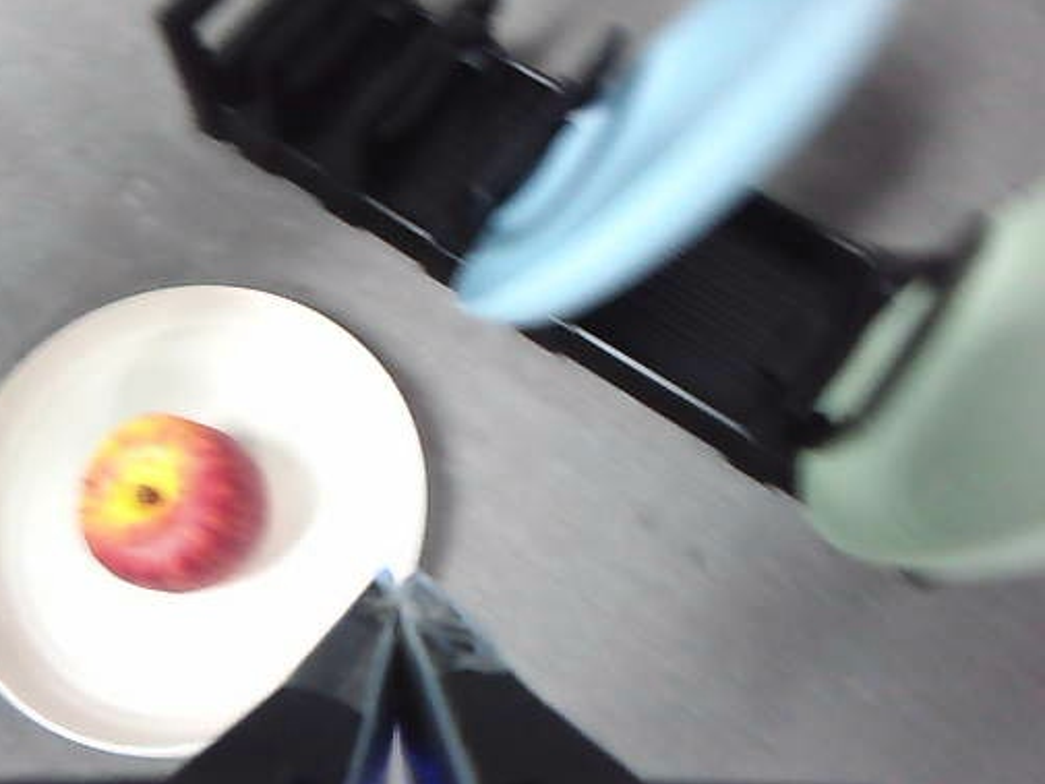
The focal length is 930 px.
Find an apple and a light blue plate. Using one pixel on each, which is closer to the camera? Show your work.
Apple: pixel (172, 501), depth ≈ 34.2 cm
Light blue plate: pixel (638, 191), depth ≈ 26.8 cm
Depths: 26.8 < 34.2
Closer to the camera: light blue plate
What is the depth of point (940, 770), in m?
0.357
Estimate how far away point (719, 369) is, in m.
0.411
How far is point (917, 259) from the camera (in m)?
0.388
